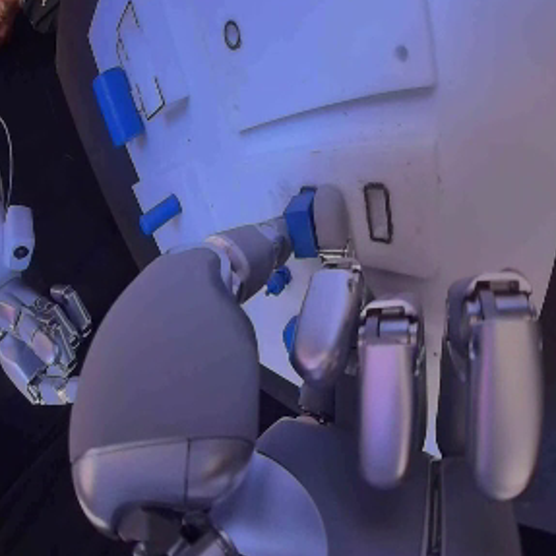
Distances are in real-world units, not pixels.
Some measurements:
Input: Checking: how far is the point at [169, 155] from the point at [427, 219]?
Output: 21.6 centimeters
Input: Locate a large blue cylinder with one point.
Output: [115, 103]
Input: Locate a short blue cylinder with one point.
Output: [161, 212]
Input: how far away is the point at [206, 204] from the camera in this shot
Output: 21.8 centimeters
